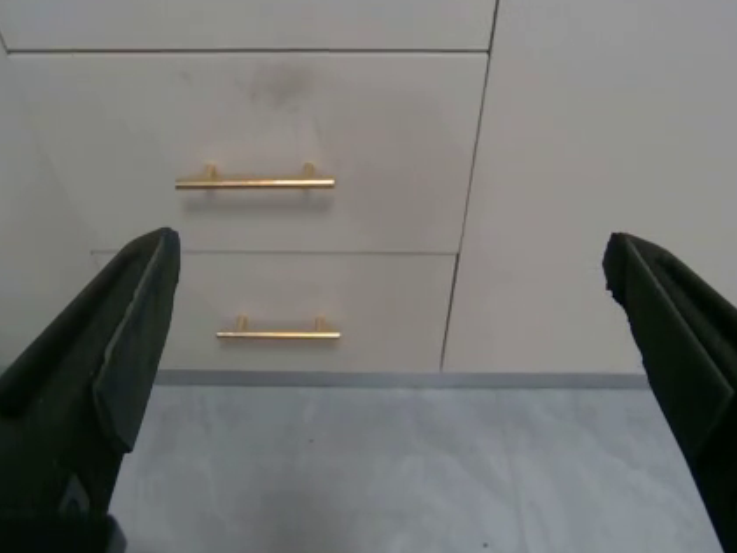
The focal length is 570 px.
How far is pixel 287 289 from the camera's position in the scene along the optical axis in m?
0.636

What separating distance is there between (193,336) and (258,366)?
92 mm

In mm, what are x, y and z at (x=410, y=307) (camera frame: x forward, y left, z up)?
(660, -47, -35)

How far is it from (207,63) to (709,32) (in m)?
0.395

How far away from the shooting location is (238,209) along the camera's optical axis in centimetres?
55.8

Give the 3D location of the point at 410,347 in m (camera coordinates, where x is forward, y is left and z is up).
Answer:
(0.713, -0.051, -0.087)

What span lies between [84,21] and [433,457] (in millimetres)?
640

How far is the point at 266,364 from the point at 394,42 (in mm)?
440

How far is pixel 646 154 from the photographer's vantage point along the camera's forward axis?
1.712 ft

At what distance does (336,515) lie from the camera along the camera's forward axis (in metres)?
0.725

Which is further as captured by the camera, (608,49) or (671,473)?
(671,473)

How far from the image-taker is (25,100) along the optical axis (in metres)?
0.473

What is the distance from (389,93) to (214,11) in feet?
0.495

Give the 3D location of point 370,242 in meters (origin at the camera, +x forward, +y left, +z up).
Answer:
(0.590, -0.001, 0.035)

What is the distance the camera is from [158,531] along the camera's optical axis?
0.702m

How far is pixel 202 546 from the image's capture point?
693mm

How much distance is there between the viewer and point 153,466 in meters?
0.756

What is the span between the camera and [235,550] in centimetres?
69.2

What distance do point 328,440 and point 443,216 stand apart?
0.383 m

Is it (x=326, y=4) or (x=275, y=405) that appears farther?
(x=275, y=405)

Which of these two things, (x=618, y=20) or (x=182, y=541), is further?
(x=182, y=541)
